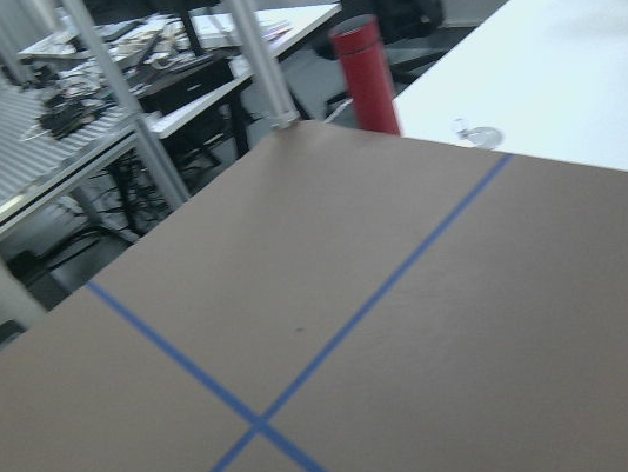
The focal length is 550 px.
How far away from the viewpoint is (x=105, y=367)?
0.599 m

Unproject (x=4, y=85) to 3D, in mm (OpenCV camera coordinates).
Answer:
(-1218, -592, 2124)

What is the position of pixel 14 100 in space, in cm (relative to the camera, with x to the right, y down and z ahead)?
(-104.5, -47.3, 188.9)

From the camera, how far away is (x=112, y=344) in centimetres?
62.7

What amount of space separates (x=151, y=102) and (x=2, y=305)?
60.2cm

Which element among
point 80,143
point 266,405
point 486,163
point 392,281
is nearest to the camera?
point 266,405

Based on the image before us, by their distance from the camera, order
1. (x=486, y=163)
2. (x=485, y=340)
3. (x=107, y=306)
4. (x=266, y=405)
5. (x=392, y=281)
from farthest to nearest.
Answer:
1. (x=107, y=306)
2. (x=486, y=163)
3. (x=392, y=281)
4. (x=266, y=405)
5. (x=485, y=340)

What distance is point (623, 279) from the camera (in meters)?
0.453

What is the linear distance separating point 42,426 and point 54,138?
1.007m

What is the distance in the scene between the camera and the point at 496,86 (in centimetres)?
88.9

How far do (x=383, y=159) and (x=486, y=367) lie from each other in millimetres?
351

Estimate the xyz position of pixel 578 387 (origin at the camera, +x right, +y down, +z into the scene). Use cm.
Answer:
(19.1, 11.0, 39.7)

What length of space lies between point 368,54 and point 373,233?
0.257 meters

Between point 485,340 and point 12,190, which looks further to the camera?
point 12,190

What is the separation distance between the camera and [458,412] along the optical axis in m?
0.416

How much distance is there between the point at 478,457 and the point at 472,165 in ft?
1.166

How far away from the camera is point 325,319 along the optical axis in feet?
1.762

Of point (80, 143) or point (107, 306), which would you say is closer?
point (107, 306)

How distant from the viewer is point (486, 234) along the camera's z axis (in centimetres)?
54.7

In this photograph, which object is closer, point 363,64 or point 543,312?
point 543,312

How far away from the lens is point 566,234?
1.675ft

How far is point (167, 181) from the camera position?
4.709ft

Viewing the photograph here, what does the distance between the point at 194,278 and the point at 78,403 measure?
18.7 cm
